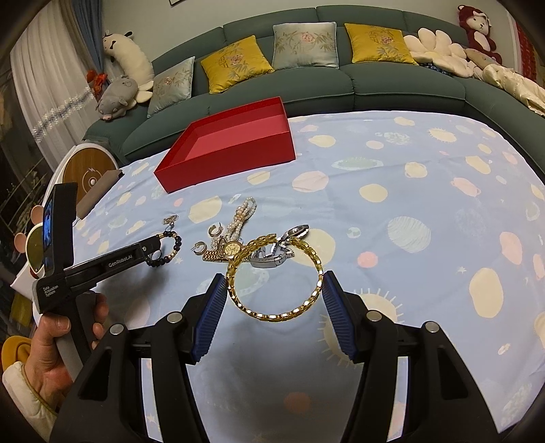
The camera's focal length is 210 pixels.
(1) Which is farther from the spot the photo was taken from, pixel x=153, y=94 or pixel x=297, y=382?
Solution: Pixel x=153, y=94.
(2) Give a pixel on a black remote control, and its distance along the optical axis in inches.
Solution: Not in this picture.
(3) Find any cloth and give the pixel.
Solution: x=392, y=163
